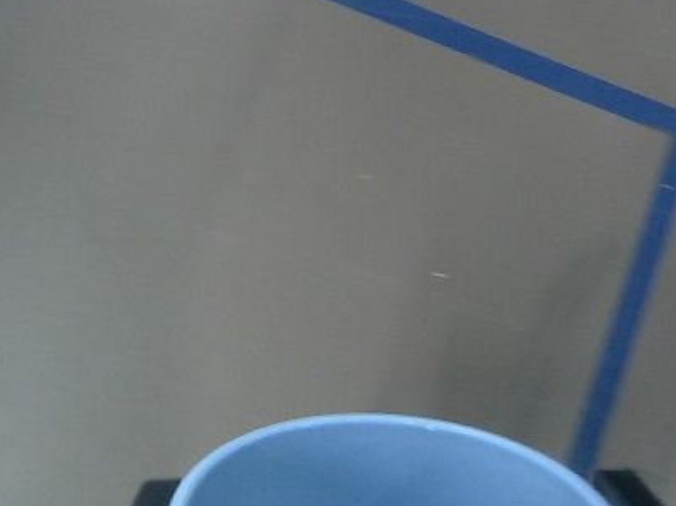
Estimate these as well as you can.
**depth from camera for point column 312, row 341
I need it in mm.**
Around 256 millimeters.

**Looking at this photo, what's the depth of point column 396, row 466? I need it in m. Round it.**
Maybe 0.16 meters.

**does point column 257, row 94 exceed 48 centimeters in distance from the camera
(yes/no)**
no

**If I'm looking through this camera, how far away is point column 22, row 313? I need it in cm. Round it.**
It's about 25 centimeters away.

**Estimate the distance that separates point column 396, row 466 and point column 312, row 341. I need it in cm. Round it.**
It comes to 10 centimeters.

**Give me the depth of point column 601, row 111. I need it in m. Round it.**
Its depth is about 0.27 meters.

